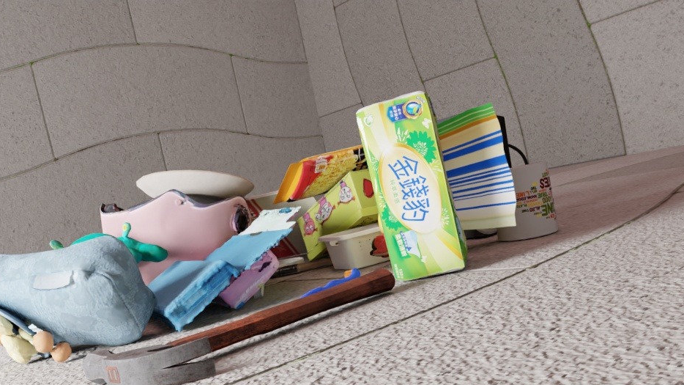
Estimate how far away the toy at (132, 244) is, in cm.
92.1
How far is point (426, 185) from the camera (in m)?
0.677
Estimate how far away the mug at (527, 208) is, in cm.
87.5
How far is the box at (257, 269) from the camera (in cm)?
89.1
